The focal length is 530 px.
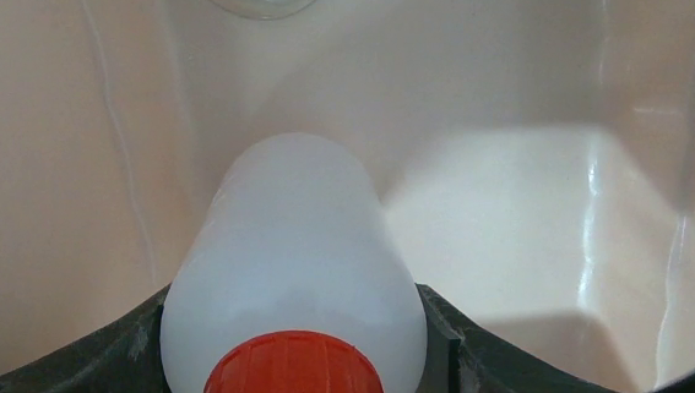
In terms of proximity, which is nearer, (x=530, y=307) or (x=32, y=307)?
(x=32, y=307)

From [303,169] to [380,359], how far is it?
7.1 centimetres

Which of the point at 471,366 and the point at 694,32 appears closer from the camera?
the point at 471,366

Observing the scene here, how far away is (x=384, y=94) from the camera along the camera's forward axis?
0.203 meters

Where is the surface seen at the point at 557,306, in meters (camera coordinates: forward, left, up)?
(0.234, -0.092, -0.049)

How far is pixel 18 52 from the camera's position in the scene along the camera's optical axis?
12.1cm

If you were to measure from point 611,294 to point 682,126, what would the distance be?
0.076 meters

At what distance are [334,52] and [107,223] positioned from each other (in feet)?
0.329

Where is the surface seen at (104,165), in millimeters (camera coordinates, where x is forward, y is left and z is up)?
(153, 71, 9)

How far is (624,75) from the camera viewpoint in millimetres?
198

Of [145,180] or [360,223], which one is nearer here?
[360,223]

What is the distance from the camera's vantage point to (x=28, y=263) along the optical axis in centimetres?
11.7

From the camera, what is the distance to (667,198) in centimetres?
18.9

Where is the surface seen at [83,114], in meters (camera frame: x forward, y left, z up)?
(0.145, 0.073, 0.023)

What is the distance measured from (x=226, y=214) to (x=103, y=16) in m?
0.078

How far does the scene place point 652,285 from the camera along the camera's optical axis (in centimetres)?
20.1

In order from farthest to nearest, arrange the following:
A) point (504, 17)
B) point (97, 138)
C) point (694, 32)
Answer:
point (504, 17) → point (694, 32) → point (97, 138)

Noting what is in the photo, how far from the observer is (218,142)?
0.207 m

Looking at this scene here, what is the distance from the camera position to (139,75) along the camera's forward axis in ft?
0.584

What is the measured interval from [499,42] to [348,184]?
0.276 feet

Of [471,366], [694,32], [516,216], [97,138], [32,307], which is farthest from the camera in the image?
[516,216]

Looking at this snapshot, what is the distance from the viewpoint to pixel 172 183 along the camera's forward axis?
0.645 ft

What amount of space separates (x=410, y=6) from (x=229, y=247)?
0.125 m
